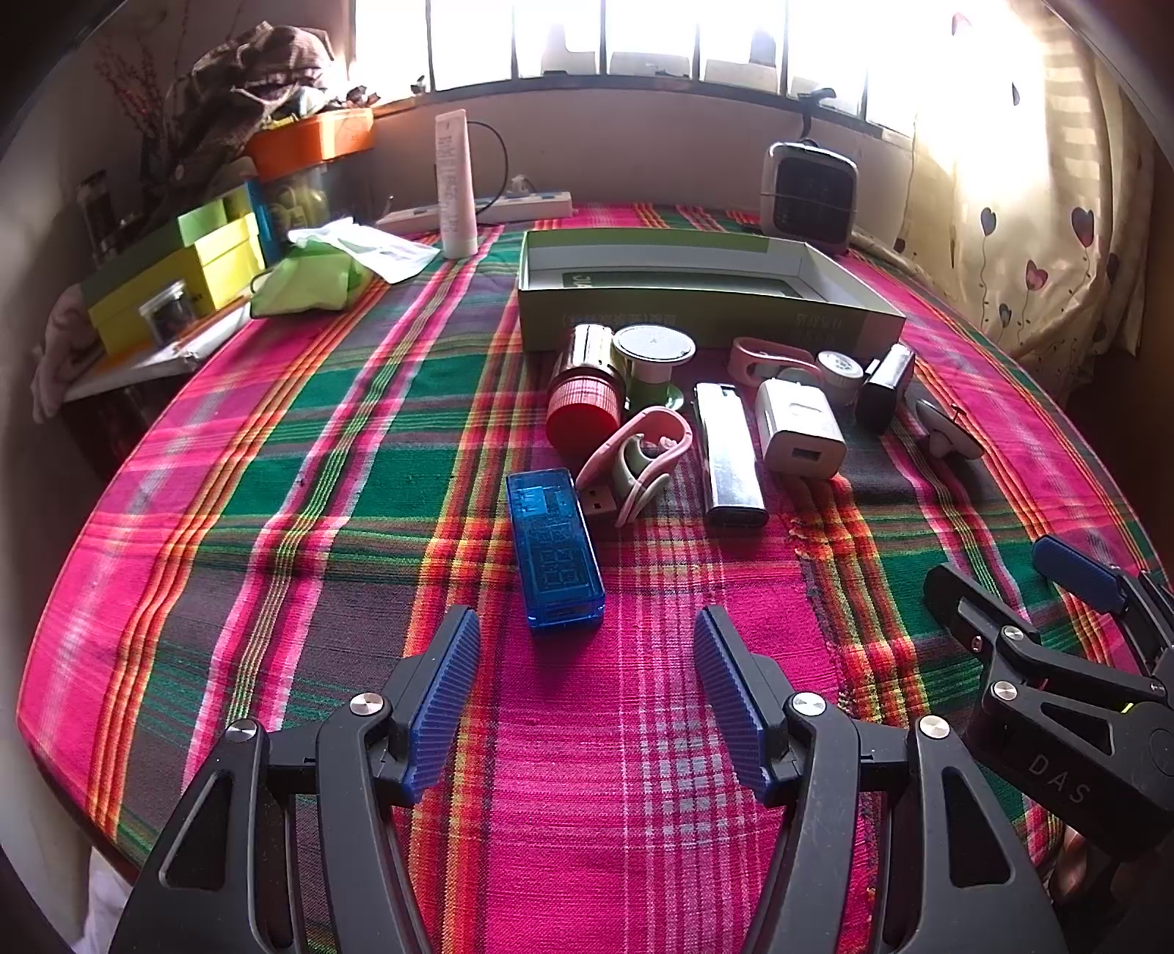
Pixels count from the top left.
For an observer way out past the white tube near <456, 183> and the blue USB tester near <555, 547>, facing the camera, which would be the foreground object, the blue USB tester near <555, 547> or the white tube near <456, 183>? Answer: The white tube.
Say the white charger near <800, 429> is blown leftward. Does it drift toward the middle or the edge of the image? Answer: The middle.
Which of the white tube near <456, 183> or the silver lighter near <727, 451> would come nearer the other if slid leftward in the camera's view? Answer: The silver lighter.
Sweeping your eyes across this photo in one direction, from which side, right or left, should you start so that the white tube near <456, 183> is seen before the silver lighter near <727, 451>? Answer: Left.
